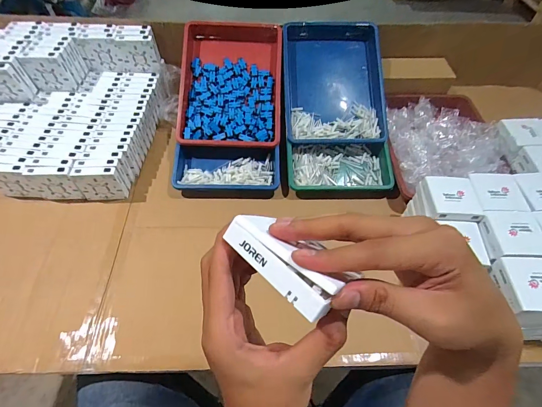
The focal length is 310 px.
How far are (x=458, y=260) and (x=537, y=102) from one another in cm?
99.0

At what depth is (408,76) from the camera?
795 mm

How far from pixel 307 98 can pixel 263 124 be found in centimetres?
13.6

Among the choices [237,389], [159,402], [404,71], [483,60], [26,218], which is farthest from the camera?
[483,60]

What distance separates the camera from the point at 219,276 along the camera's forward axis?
21.9cm

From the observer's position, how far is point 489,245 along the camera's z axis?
52.1 cm

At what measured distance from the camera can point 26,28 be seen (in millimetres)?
759

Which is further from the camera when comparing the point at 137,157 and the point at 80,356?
the point at 137,157

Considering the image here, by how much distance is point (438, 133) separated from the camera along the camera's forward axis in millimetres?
762

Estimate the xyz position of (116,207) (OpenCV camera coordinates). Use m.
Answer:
(-0.341, 0.009, 0.678)

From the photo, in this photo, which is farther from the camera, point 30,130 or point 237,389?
point 30,130

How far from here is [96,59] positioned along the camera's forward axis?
783mm

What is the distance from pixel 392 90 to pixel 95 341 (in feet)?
2.816

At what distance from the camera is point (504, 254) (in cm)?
49.4

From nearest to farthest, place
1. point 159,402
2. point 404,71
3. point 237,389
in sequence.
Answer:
point 237,389, point 159,402, point 404,71

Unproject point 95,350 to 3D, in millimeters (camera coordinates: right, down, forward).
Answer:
(-292, 245, 515)

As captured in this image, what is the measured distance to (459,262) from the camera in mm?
188

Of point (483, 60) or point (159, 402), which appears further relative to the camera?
point (483, 60)

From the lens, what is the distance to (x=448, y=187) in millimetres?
564

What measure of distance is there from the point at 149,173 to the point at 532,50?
1.058m

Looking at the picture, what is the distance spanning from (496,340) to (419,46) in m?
0.940

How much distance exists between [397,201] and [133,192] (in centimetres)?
60.1

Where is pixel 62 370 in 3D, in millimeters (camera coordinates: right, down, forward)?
(-334, 268, 495)
